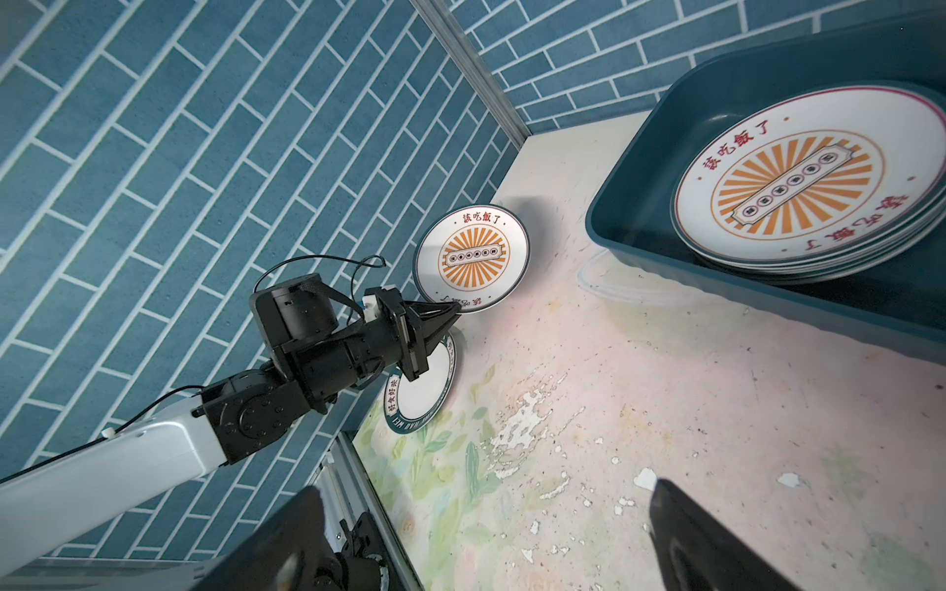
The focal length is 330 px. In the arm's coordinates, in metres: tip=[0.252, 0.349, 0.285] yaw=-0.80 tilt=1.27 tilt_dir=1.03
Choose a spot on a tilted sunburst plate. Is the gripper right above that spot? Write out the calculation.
Tilted sunburst plate: pixel (471, 259)
Where the gripper would land: (703, 567)
Error right in the image ≈ -0.154 m
Error up in the image ≈ 0.356 m
Image right, in the arm's axes = (cos(yaw), sin(yaw)) = (cos(-0.80), sin(-0.80)) = (0.697, -0.717)
Image up, in the arm's axes = (-sin(yaw), cos(yaw)) = (0.717, 0.697)
Move = error right × image right + error up × image up = -0.154 × (0.697, -0.717) + 0.356 × (0.717, 0.697) = (0.148, 0.359) m
Goal = tip + move = (0.252, 0.349) + (0.148, 0.359) = (0.400, 0.708) m
Distance to move = √(0.148² + 0.359²) = 0.388 m
Lined up (within 0.02 m)? 0.388 ≥ 0.02, so no
